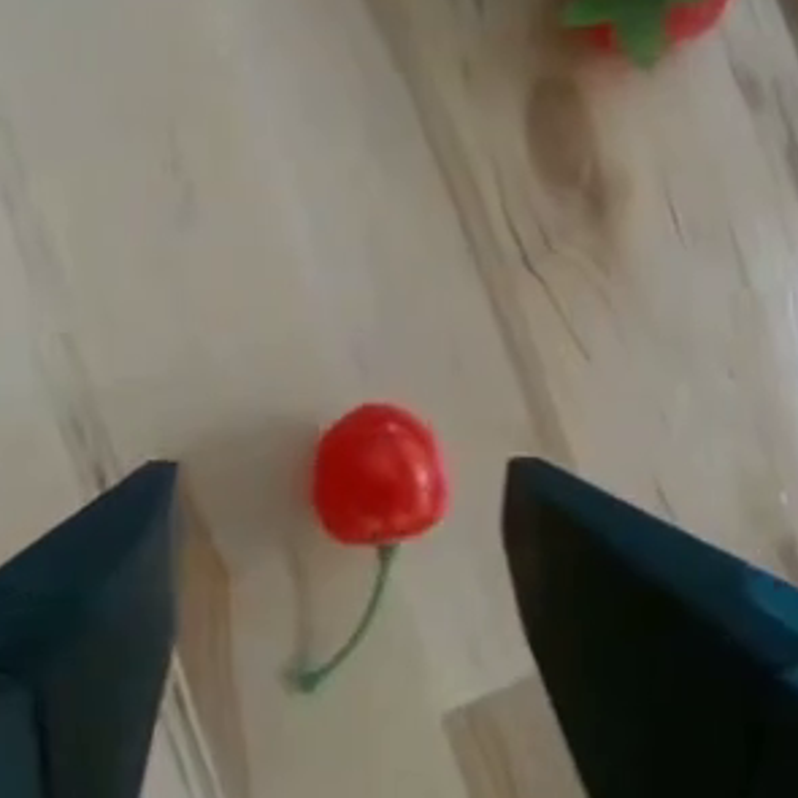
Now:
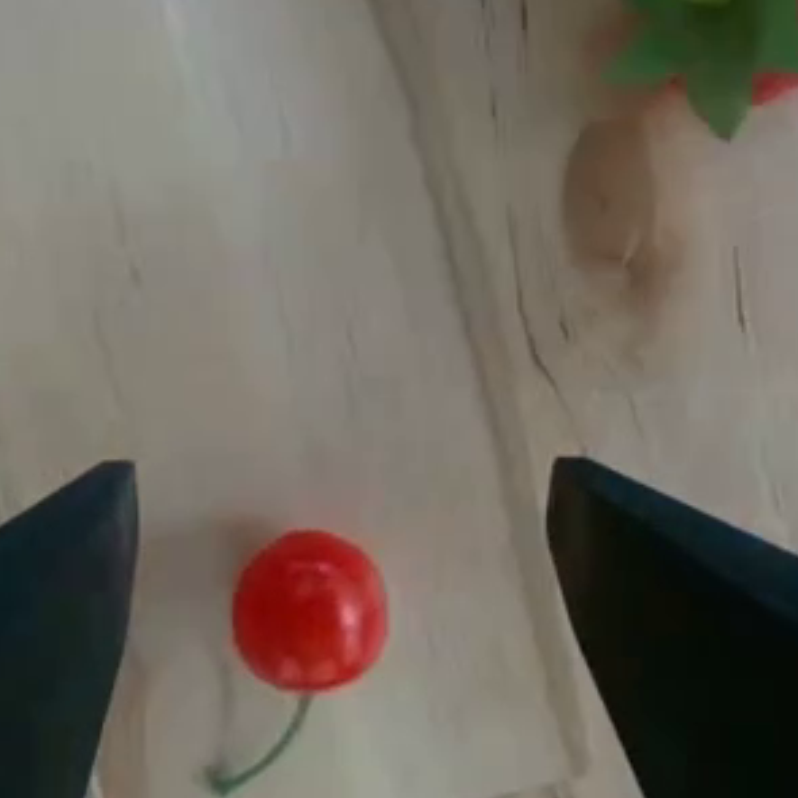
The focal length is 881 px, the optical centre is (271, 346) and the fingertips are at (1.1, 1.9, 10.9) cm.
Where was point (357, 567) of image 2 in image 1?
[419, 428]
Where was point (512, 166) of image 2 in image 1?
[485, 114]
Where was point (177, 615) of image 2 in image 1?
[250, 521]
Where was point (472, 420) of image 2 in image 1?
[482, 316]
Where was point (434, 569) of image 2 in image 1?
[469, 450]
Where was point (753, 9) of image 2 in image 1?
out of view
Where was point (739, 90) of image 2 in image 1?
[655, 28]
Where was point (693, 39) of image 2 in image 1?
out of view
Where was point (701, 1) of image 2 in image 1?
out of view
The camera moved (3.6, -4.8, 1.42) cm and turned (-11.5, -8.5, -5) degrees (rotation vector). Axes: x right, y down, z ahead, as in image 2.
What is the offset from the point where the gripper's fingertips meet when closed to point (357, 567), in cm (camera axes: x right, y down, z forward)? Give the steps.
Same point in image 1: (419, 428)
Lens distortion: small
Corrected for the turn = (419, 428) rotated by (11.5, 8.5, 5) degrees = (558, 269)
Disparity in y = 269 - 567 = -298 px
Pixels from centre = 269 - 346 = -77 px
Depth = (focal length × move down - pixels from centre × move ahead) / disparity = (881 × (-4.8) - (-77) × 1.42) / (-298) = (-4228.8 - (-109.34)) / (-298) = -4119.46 / (-298) = 13.8 cm
Right of the camera = (x - centre x) × depth / focal length = (357 - 271) × 13.8 / 881 = 1.3 cm
Down from the camera = (y - centre y) × depth / focal length = (567 - 346) × 13.8 / 881 = 3.5 cm
Offset = (right, down, depth) - fingertips = (1.3, 3.5, 13.8) - (1.1, 1.9, 10.9) = (0.2, 1.6, 2.9) cm
Between the fingers? no
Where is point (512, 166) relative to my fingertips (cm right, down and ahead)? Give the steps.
Same point in image 1: (485, 114)
Lens distortion: small
Corrected for the turn = (485, 114) rotated by (11.5, 8.5, 5) degrees = (684, -78)
Disparity in y = -78 - 166 = -244 px
Pixels from centre = -78 - 346 = -424 px
Depth = (focal length × move down - pixels from centre × move ahead) / disparity = (881 × (-4.8) - (-424) × 1.42) / (-244) = (-4228.8 - (-602.08)) / (-244) = -3626.72 / (-244) = 14.9 cm
Right of the camera = (x - centre x) × depth / focal length = (512 - 271) × 14.9 / 881 = 4.1 cm
Down from the camera = (y - centre y) × depth / focal length = (166 - 346) × 14.9 / 881 = -3.0 cm
Offset = (right, down, depth) - fingertips = (4.1, -3.0, 14.9) - (1.1, 1.9, 10.9) = (3.0, -4.9, 4.0) cm
Between the fingers? no
